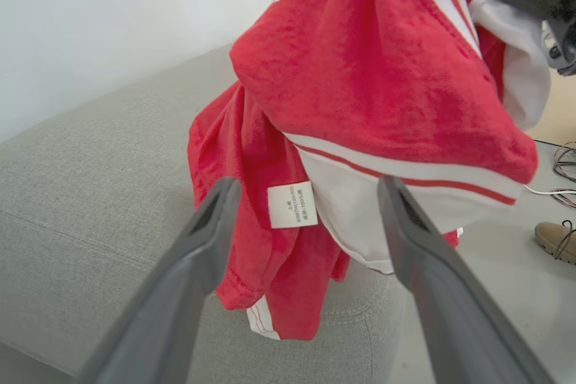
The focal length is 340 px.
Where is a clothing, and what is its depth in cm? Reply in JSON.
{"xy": [393, 84], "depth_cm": 14.9}
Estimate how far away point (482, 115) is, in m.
0.14
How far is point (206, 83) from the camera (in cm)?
61.1
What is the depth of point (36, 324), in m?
0.37
